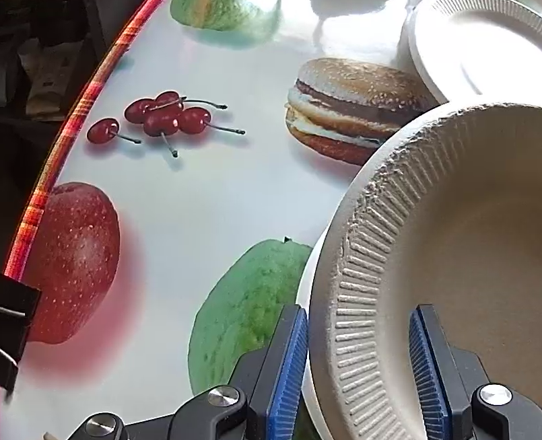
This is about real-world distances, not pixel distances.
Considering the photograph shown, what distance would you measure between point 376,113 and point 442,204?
105 mm

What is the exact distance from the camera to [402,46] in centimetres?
25.9

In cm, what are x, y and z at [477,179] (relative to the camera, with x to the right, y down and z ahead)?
(7.8, -1.5, 14.3)

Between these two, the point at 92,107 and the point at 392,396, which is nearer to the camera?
the point at 392,396

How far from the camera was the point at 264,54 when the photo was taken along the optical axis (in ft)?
0.800

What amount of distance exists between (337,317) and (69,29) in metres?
0.618

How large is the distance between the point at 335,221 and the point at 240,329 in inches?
2.78

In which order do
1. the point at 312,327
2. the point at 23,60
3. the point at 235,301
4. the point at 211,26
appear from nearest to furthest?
the point at 312,327 < the point at 235,301 < the point at 211,26 < the point at 23,60

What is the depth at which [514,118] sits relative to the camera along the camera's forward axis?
0.135 metres

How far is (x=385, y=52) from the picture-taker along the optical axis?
0.255 metres

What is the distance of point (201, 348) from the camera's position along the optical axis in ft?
0.547

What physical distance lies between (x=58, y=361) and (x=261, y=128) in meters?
0.154

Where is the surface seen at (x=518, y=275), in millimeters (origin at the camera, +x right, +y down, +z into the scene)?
(98, 23, 144)

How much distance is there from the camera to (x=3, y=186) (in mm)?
859

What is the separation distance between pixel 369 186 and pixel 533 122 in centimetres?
7.6

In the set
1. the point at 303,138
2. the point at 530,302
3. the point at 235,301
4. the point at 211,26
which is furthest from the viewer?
the point at 211,26

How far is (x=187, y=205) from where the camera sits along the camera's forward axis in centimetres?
19.5

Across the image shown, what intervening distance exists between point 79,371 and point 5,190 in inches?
35.96

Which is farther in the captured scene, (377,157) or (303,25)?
(303,25)

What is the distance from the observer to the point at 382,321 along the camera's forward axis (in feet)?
0.433

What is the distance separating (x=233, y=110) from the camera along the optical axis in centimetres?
22.2

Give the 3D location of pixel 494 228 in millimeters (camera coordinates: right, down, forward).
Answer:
(87, 4, 146)

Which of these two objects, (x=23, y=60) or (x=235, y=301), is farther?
(x=23, y=60)
